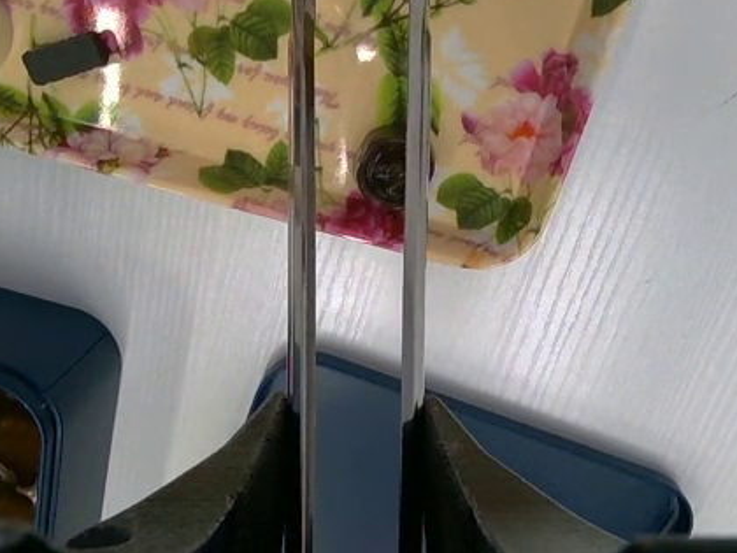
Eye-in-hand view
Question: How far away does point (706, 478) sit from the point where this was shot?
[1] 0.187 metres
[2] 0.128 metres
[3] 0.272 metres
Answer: 3

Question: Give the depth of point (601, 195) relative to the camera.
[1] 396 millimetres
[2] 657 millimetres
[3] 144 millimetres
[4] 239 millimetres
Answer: 4

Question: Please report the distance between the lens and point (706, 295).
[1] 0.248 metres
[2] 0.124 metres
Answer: 1

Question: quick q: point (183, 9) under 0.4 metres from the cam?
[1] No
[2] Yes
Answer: 2

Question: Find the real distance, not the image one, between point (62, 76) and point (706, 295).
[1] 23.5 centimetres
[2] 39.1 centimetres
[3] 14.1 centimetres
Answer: 1

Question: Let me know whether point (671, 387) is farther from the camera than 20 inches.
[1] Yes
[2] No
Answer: 2

